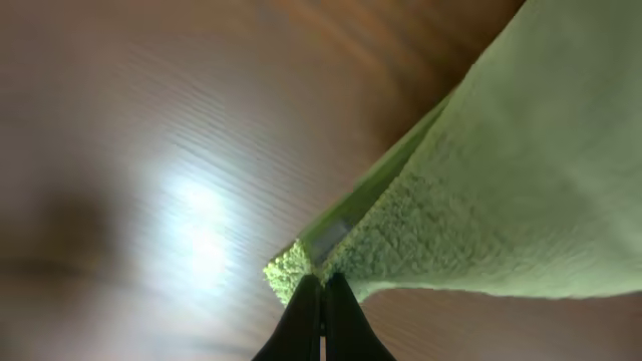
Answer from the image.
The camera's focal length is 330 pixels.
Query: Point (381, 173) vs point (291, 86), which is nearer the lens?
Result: point (381, 173)
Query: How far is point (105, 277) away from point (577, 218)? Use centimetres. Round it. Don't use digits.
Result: twenty-eight centimetres
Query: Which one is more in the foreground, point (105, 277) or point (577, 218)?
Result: point (577, 218)
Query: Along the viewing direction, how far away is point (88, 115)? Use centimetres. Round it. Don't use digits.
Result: nineteen centimetres
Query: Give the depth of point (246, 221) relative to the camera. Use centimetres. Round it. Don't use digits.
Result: twenty centimetres
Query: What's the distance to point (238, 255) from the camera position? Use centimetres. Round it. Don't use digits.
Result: twenty-one centimetres
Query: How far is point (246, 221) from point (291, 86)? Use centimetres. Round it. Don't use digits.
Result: nine centimetres
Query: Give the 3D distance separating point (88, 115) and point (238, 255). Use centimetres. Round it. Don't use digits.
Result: twelve centimetres
